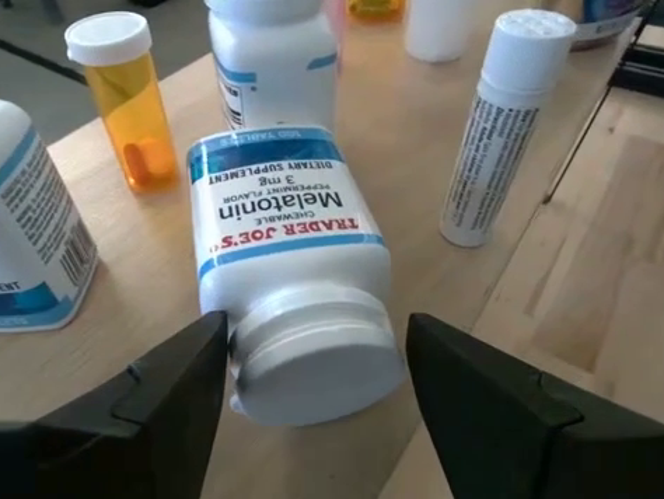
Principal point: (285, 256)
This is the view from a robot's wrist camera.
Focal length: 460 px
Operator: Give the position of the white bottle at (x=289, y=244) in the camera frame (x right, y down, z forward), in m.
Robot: (0.001, -0.003, 0.106)
